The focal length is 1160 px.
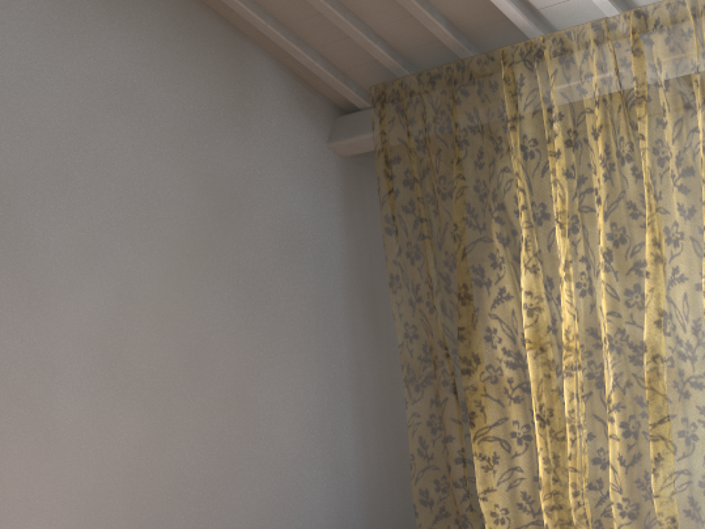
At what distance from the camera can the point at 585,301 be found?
14.6 metres

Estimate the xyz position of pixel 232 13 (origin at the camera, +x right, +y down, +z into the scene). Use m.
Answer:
(-0.60, -1.27, 5.98)

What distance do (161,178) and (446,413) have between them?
10970 mm

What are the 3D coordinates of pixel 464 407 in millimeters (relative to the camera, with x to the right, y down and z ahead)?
(1580, 2012, 16190)

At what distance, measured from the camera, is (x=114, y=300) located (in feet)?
17.8

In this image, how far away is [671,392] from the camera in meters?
13.5

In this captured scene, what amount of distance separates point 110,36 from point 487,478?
19.8 metres

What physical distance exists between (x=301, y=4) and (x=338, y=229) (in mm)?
1292

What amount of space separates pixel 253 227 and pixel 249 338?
57 centimetres

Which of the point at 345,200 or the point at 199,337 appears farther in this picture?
the point at 345,200

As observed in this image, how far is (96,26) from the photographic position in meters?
5.50

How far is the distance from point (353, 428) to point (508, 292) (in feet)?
29.9

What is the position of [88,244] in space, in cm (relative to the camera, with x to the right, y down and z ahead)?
(-118, -9, 535)

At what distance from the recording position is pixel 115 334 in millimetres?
5393

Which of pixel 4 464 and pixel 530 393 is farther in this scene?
pixel 530 393

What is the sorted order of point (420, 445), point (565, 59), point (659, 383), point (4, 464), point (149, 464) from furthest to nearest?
point (659, 383) → point (420, 445) → point (565, 59) → point (149, 464) → point (4, 464)

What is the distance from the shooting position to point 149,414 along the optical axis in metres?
5.47

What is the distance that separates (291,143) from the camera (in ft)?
20.5

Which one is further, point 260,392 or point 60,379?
point 260,392

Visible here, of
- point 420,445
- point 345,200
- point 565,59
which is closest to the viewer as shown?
point 345,200

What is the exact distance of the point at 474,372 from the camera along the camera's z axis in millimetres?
24213

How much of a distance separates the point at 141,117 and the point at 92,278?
83 centimetres

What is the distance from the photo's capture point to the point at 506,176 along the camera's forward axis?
15.8 m
